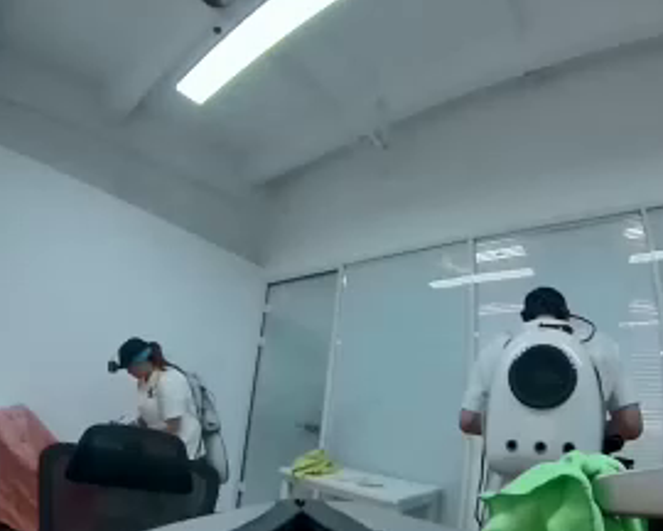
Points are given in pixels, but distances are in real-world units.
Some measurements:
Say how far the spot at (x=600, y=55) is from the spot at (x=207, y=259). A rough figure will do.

The distance is about 3.5 m.

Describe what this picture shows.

Two people in white tops and dark caps, each wearing a backpack, stand in a bright room with a glass partition, an office chair and some colourful cloths.

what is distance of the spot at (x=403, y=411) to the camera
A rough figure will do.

The camera is 2.3 m from the spot at (x=403, y=411).

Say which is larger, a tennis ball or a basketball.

A basketball is larger than a tennis ball.

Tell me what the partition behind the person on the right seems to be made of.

It seems to be made of glass panels set in a thin frame.

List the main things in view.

Two people, backpacks, office chair, cloths, white table, glass partition, ceiling light

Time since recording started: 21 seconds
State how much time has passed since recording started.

21 seconds have passed since recording started.

